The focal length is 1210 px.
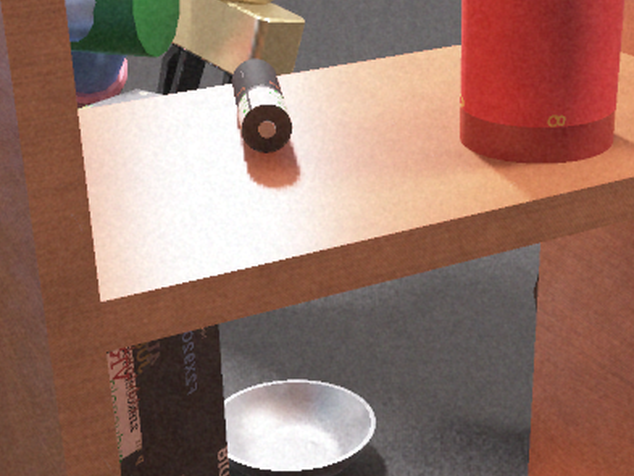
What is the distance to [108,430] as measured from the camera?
1.299 feet

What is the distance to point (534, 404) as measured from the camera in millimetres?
764

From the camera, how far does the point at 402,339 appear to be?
1.006m

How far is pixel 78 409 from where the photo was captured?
0.388 metres

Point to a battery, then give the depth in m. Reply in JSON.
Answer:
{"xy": [260, 107], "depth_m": 0.492}

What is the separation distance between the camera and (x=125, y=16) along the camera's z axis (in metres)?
0.731

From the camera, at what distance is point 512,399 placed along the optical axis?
0.914 metres
